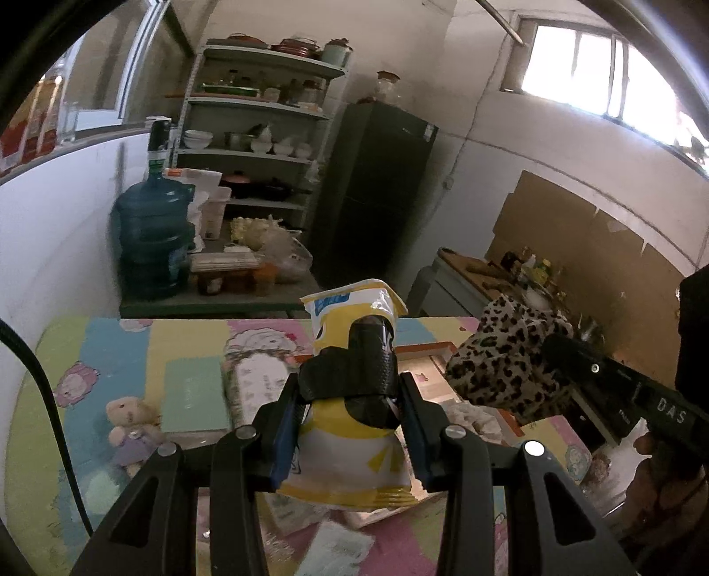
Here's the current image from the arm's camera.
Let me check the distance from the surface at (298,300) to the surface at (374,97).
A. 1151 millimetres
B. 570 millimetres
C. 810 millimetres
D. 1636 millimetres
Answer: D. 1636 millimetres
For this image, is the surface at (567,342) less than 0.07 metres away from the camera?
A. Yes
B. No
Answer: B. No
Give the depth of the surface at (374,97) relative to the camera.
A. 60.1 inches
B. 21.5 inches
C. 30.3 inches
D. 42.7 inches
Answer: A. 60.1 inches
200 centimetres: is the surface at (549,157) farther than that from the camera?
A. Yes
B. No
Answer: B. No
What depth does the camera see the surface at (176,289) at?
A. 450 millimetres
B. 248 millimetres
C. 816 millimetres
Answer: C. 816 millimetres
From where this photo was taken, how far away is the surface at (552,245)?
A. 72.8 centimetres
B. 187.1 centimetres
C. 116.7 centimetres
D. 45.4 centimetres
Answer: C. 116.7 centimetres
